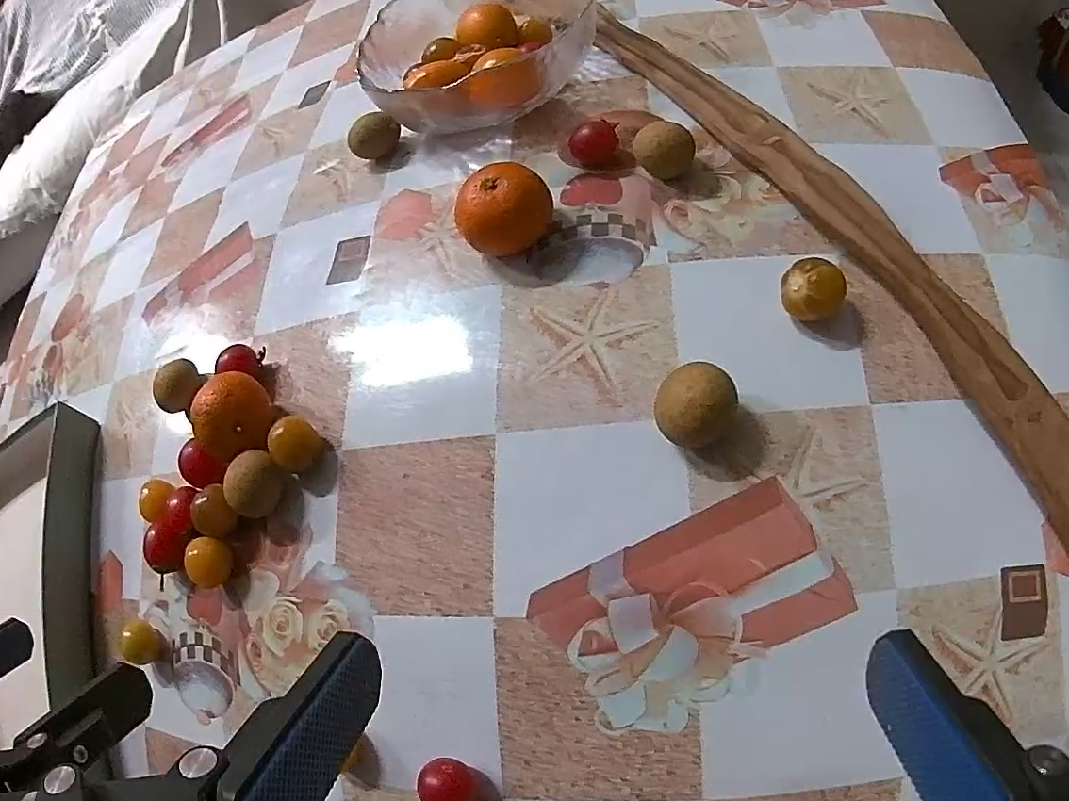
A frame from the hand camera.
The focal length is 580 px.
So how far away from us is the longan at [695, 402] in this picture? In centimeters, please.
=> 17.3 cm.
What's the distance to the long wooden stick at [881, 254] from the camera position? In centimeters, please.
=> 18.9 cm.
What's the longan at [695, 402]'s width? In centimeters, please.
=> 2.7 cm.
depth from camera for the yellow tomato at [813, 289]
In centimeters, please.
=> 18.2 cm.
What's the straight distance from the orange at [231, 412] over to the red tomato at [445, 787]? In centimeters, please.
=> 16.1 cm.
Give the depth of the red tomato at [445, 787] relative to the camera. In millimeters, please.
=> 158 mm.
